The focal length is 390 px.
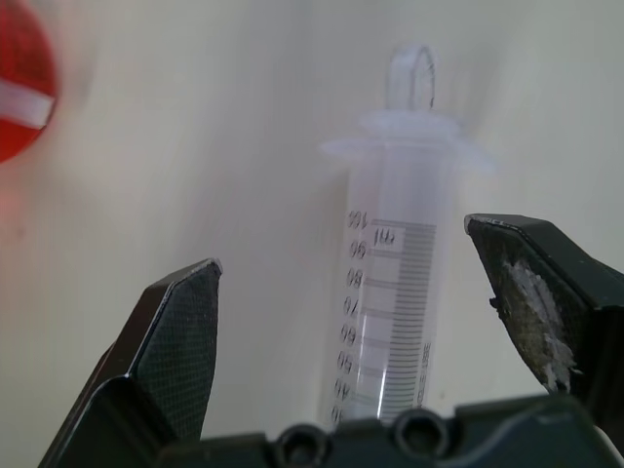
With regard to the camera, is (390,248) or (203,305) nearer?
(203,305)

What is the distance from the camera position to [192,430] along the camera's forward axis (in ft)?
0.232

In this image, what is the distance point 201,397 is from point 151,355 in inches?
0.66

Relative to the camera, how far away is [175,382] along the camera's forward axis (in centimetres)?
6.9

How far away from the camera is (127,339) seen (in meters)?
0.066

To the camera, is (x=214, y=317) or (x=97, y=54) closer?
(x=214, y=317)

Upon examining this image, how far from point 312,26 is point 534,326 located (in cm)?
12.0

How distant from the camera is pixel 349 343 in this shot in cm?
12.4

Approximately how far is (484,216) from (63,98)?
0.535 feet

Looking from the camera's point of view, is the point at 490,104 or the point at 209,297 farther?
the point at 490,104

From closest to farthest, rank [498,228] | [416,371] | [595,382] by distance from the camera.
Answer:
[595,382] < [498,228] < [416,371]

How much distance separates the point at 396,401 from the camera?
118 millimetres

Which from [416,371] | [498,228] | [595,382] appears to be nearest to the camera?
[595,382]

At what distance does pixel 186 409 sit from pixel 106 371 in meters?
0.017

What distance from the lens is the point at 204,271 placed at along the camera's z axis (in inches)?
3.75

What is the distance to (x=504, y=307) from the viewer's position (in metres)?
0.086

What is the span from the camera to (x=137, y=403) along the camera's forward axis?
6.1 centimetres

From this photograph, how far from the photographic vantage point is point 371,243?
0.402 feet

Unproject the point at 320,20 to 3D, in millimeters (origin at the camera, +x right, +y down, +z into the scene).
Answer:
(5, -76, 137)

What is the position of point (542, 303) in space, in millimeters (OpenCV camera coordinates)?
(44, 13, 71)

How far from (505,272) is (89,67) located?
0.166m

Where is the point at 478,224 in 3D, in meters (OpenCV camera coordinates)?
(0.043, -0.002, 0.095)

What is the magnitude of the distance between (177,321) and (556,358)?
71 mm
